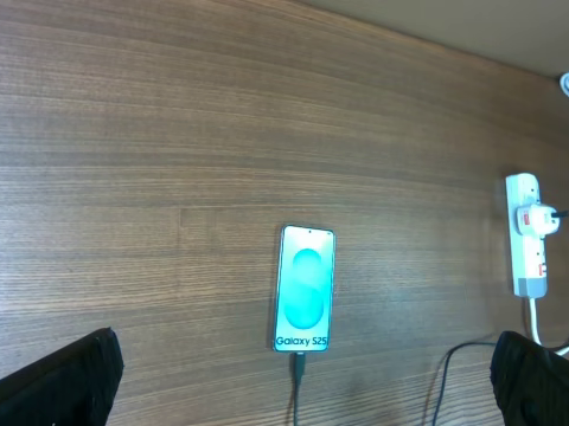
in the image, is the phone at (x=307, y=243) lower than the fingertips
no
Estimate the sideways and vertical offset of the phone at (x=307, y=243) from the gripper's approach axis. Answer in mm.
left by 6, then down by 163
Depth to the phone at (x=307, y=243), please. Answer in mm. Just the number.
462
